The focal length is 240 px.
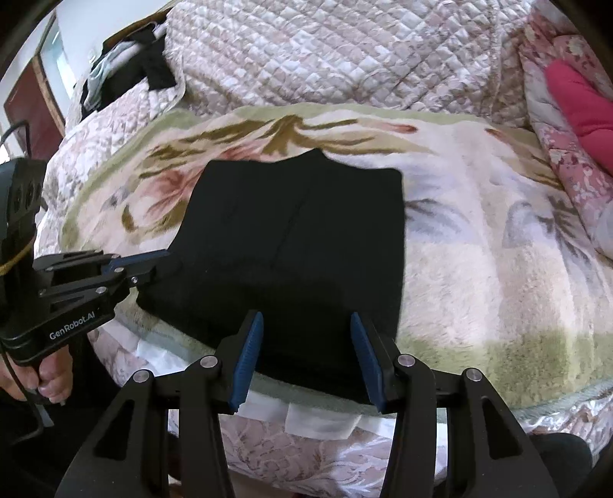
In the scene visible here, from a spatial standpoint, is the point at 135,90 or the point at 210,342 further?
the point at 135,90

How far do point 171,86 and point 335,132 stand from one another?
1.784ft

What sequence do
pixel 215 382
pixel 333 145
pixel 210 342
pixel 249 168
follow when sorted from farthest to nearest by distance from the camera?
pixel 333 145 > pixel 249 168 > pixel 210 342 > pixel 215 382

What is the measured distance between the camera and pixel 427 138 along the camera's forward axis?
0.287 metres

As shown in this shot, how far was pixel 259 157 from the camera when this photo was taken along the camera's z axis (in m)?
0.319

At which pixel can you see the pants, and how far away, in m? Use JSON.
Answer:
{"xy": [299, 249], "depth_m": 0.161}

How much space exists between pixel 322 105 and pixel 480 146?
304mm

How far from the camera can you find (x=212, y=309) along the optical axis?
0.147m

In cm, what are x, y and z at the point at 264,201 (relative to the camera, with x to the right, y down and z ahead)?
(-3.5, -4.0, 19.4)

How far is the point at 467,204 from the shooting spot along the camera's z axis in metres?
0.197

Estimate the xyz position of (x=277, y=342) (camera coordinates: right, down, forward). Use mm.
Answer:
(-17, 54, 130)

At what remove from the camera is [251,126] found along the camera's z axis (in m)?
0.415

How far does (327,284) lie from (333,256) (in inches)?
0.83

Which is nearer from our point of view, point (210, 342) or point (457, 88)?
point (210, 342)

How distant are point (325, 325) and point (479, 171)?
25.5 cm

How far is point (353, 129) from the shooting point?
309 millimetres

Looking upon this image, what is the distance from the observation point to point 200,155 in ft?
1.233

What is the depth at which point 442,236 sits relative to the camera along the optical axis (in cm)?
17.4
